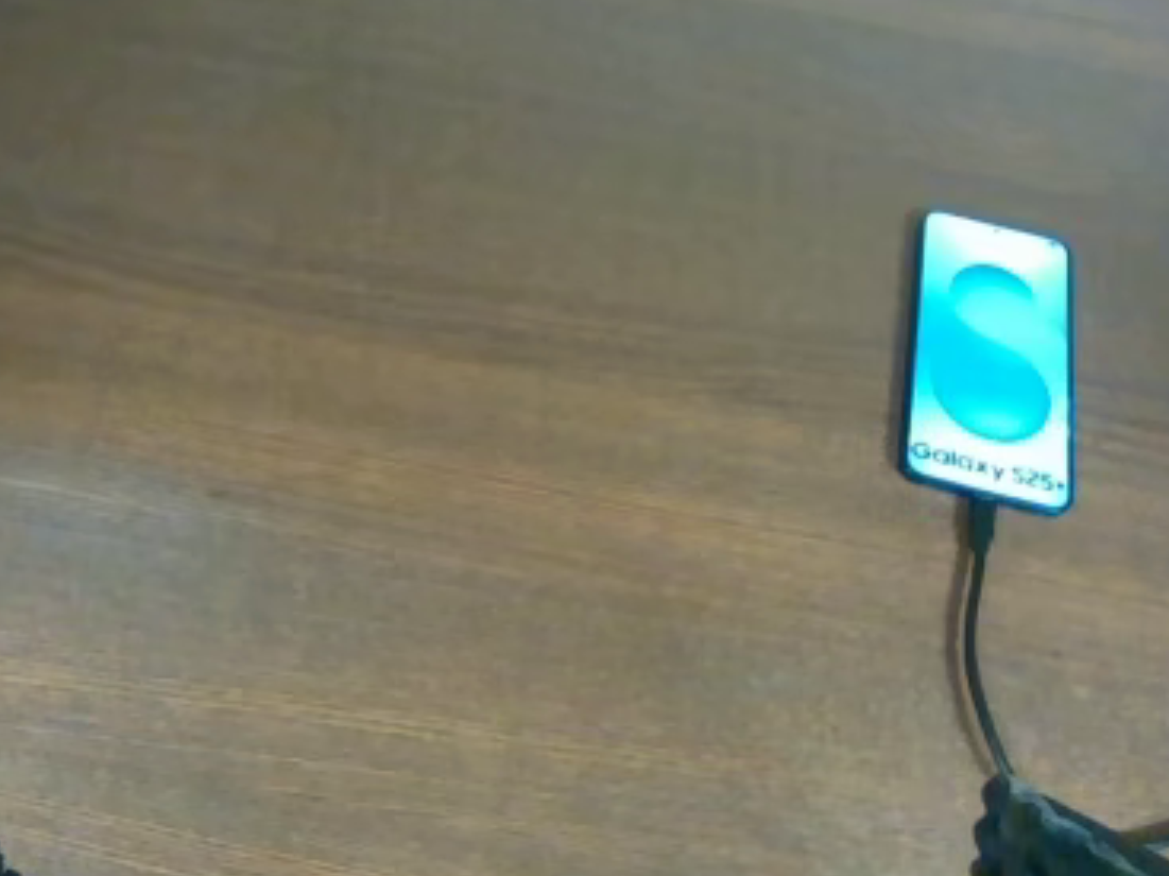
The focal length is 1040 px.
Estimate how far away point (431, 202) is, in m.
0.50
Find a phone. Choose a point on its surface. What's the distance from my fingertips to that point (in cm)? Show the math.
Where the fingertips would meet: pixel (488, 852), depth ~ 9.5 cm
Phone: pixel (989, 450), depth ~ 45.7 cm
Ahead = object depth - fingertip depth = 45.7 - 9.5 = 36.2 cm
Right of the fingertips ~ 21.8 cm
Down from the fingertips ~ -5.0 cm
Distance = sqrt(ahead**2 + right**2 + down**2) = sqrt(36.2**2 + 21.8**2 + (-5.0)**2) = 42.6 cm
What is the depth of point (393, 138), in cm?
51.2
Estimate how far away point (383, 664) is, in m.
0.40
